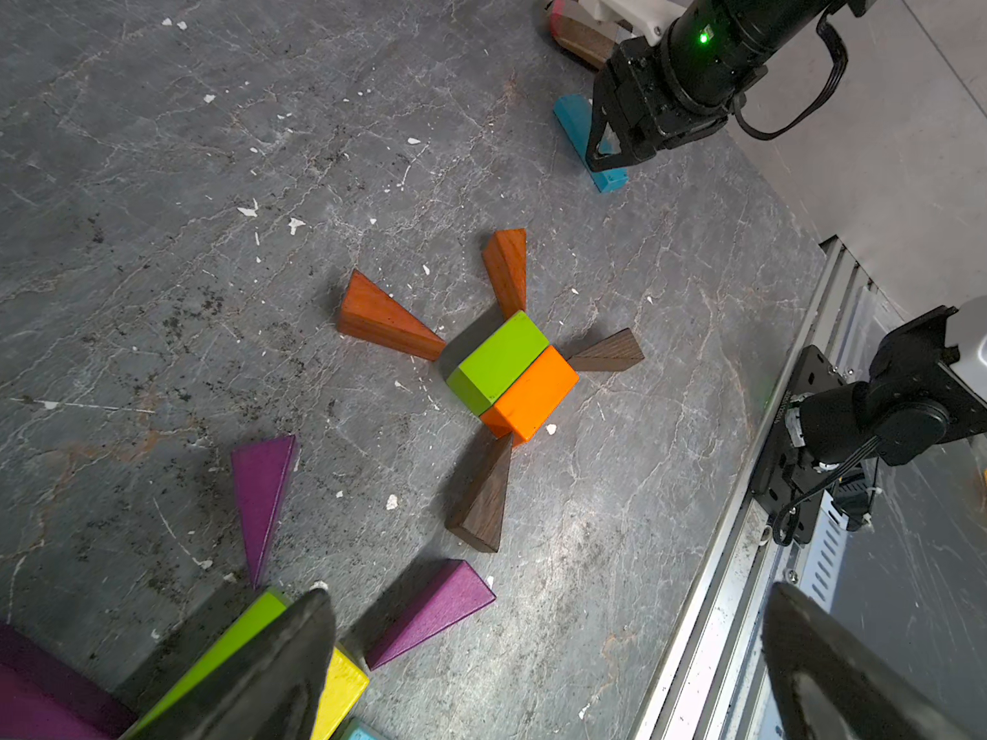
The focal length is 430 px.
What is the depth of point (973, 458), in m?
0.577
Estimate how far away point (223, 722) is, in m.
0.064
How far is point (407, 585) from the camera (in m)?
0.233
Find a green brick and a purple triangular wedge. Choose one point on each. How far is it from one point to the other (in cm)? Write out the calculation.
Green brick: pixel (488, 373), depth ≈ 26.0 cm
Purple triangular wedge: pixel (457, 593), depth ≈ 21.5 cm
Offset in the image plane ≈ 10.3 cm
Depth offset = 26.0 - 21.5 = 4.5 cm
Total distance = sqrt(offset in the image plane^2 + depth offset^2) = sqrt(10.3^2 + 4.5^2) = 11.2 cm
